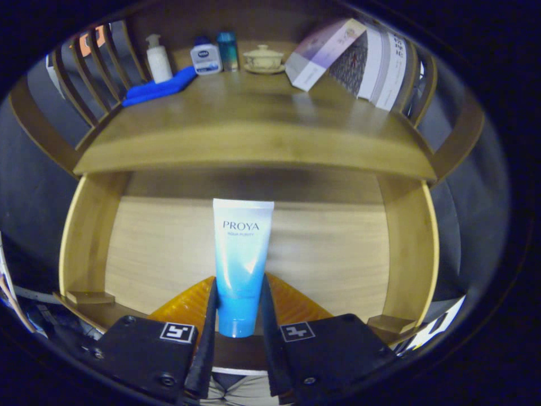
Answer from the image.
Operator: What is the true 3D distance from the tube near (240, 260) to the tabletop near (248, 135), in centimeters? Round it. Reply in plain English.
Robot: The tube near (240, 260) and the tabletop near (248, 135) are 14 centimeters apart.
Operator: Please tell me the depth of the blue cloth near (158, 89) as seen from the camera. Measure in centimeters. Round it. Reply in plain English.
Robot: The estimated depth of the blue cloth near (158, 89) from the camera is 23 centimeters.
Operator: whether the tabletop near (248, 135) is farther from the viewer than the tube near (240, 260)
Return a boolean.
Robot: True
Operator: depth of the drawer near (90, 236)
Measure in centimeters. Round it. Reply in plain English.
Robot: The camera is separated from the drawer near (90, 236) by 17 centimeters.
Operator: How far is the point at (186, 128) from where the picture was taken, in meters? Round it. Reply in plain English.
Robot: The point at (186, 128) appears at a camera distance of 0.18 meters.
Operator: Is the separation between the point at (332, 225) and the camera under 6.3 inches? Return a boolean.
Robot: False
